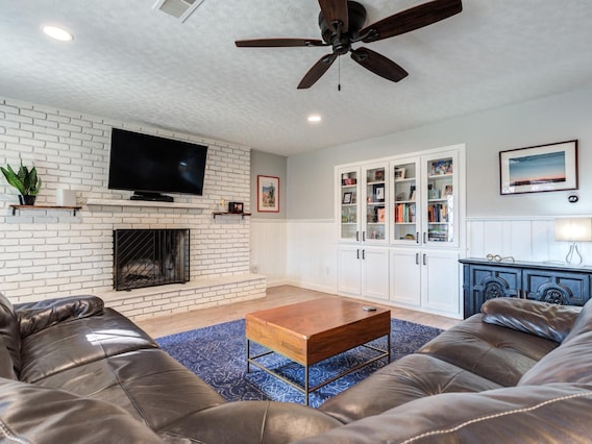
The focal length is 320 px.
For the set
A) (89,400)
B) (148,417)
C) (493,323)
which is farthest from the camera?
(493,323)

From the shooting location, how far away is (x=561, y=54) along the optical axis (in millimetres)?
2523

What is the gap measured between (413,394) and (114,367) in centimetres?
133

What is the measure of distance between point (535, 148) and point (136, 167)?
4595 mm

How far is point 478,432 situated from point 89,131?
458 cm

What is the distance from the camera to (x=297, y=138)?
4.82m

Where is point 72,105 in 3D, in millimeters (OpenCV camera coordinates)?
(-2494, -1296, 3478)

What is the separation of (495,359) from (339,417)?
95 centimetres

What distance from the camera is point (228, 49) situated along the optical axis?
2395mm

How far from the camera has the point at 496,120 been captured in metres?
3.70

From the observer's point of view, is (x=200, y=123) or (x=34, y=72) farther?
(x=200, y=123)

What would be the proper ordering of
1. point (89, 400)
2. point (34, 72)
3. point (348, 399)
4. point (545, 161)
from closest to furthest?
1. point (89, 400)
2. point (348, 399)
3. point (34, 72)
4. point (545, 161)

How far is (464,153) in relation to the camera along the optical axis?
394 centimetres

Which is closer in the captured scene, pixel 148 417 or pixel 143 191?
pixel 148 417

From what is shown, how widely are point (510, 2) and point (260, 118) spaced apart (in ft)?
8.59

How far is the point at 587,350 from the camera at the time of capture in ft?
2.68

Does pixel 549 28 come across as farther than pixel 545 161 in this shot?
No

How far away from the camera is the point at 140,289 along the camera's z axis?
3.99 m

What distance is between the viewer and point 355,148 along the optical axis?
16.6ft

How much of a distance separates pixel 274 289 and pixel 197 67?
3.91 meters

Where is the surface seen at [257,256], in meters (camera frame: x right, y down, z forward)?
(-0.69, 0.62, 5.67)

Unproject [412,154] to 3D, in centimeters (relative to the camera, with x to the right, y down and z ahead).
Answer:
(158, -92, 438)

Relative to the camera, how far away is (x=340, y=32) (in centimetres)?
188
